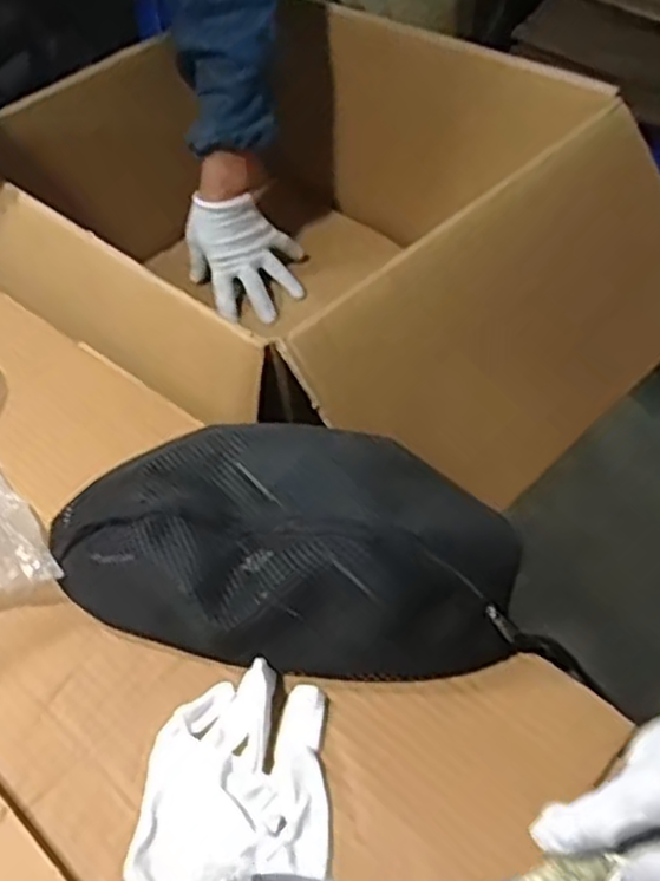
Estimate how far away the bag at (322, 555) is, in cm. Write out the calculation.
Edge pixels: (51, 527), (594, 687)
Real span: about 33.4 cm
Apparent span = sqrt((594 - 51)^2 + (687 - 527)^2) = 566 px
Focal length: about 850 px
Distance from the camera = focal length * real span / apparent span = 850 * 33.4 / 566 = 50.2 cm
